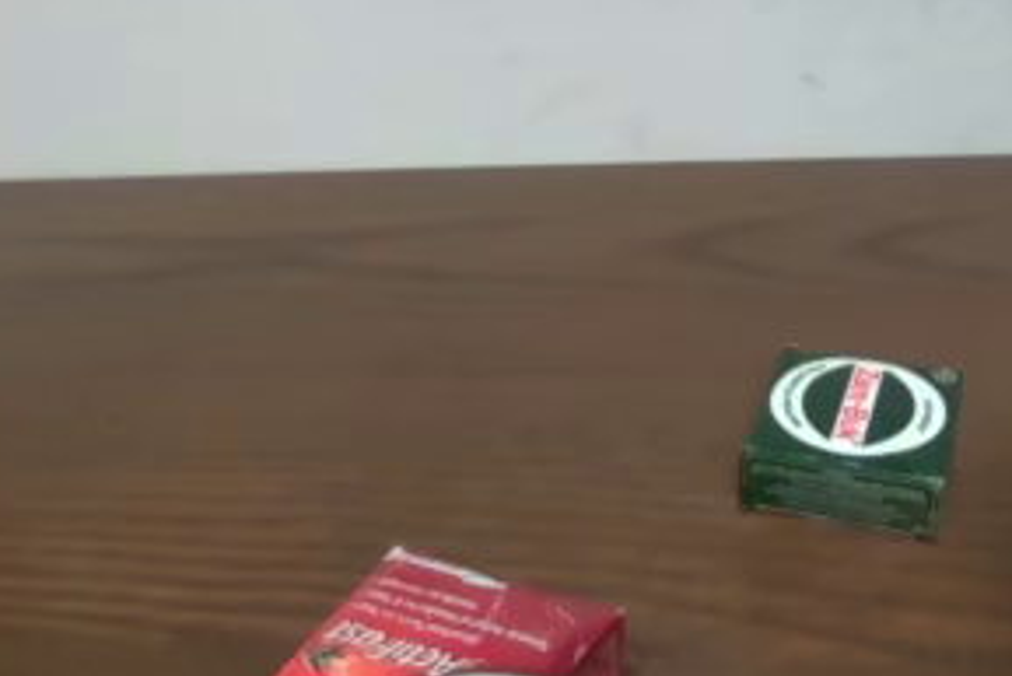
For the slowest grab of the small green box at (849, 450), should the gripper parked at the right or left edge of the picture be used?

Left.

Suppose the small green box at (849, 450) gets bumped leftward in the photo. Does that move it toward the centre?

Yes.

